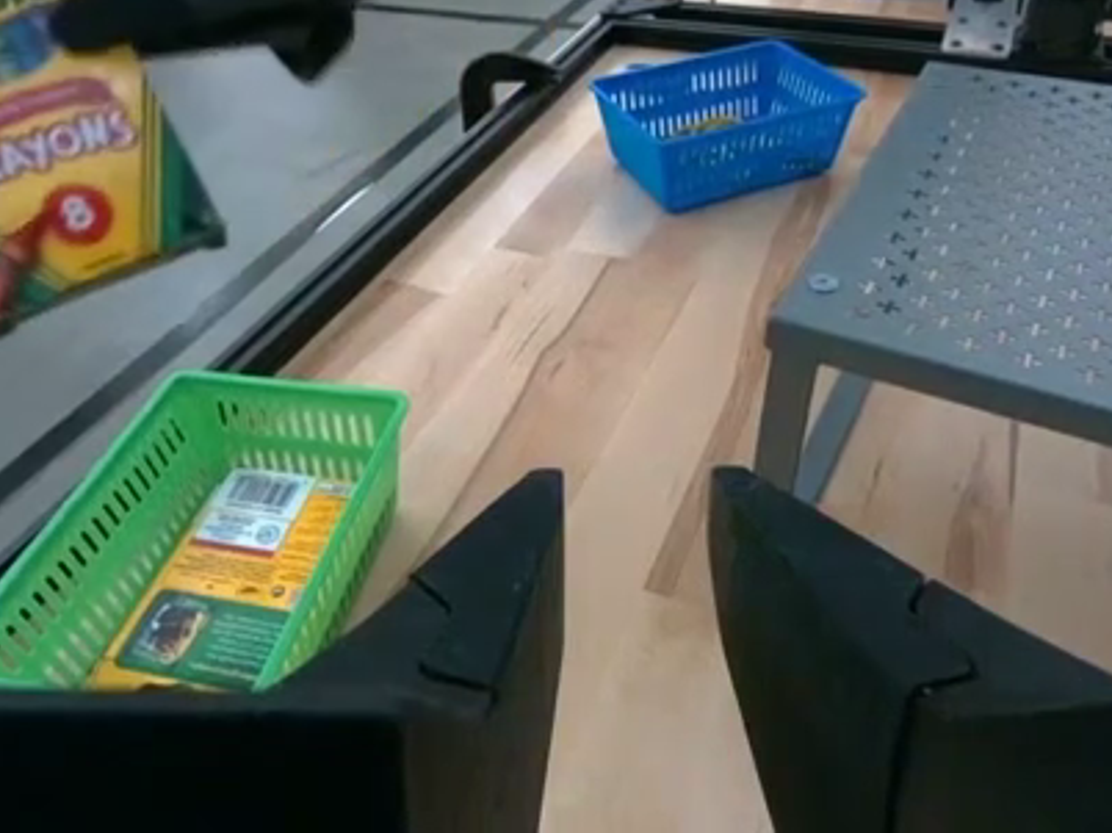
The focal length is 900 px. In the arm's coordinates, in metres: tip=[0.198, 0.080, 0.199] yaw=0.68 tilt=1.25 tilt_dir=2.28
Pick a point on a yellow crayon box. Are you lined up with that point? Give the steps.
Yellow crayon box: pixel (15, 114)
Spot straight below the gripper: below the picture
Gap right in the picture: about -0.162 m
Gap up in the picture: about 0.157 m
Picture right, in the arm's axes = (cos(yaw), sin(yaw)) = (cos(0.68), sin(0.68)) = (0.778, 0.629)
Picture up, in the arm's axes = (-sin(yaw), cos(yaw)) = (-0.629, 0.778)
Move = gap right * picture right + gap up * picture up = -0.162 * (0.778, 0.629) + 0.157 * (-0.629, 0.778) = (-0.225, 0.020) m
Goal = tip + move = (0.198, 0.080) + (-0.225, 0.020) = (-0.027, 0.100) m
Distance to move = sqrt((-0.225)^2 + 0.020^2) = 0.226 m
Lined up (within 0.02 m)? 0.226 >= 0.02, so no
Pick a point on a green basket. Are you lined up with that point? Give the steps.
Green basket: pixel (192, 541)
Spot straight below the gripper: below the picture
Gap right in the picture: about -0.177 m
Gap up in the picture: about 0.161 m
Picture right, in the arm's axes = (cos(yaw), sin(yaw)) = (cos(0.68), sin(0.68)) = (0.778, 0.629)
Picture up, in the arm's axes = (-sin(yaw), cos(yaw)) = (-0.629, 0.778)
Move = gap right * picture right + gap up * picture up = -0.177 * (0.778, 0.629) + 0.161 * (-0.629, 0.778) = (-0.239, 0.014) m
Goal = tip + move = (0.198, 0.080) + (-0.239, 0.014) = (-0.041, 0.094) m
Distance to move = sqrt((-0.239)^2 + 0.014^2) = 0.239 m
Lined up (within 0.02 m)? 0.239 >= 0.02, so no
